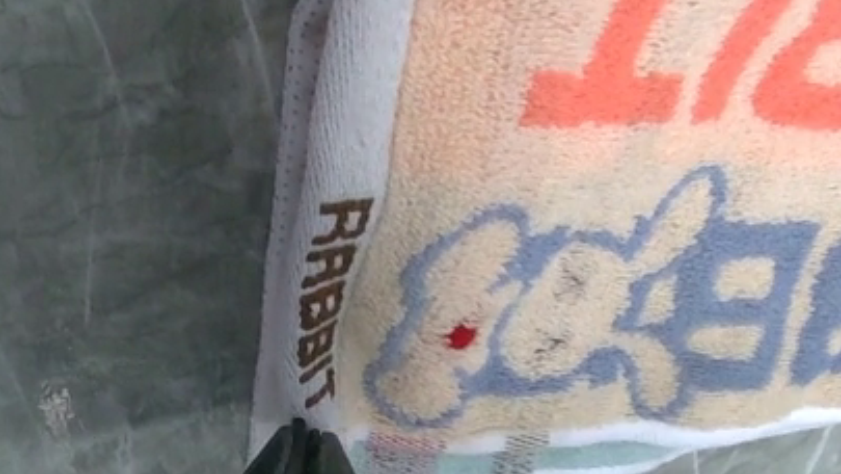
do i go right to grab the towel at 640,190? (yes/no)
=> Yes
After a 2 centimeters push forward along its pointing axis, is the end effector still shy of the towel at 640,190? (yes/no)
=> Yes
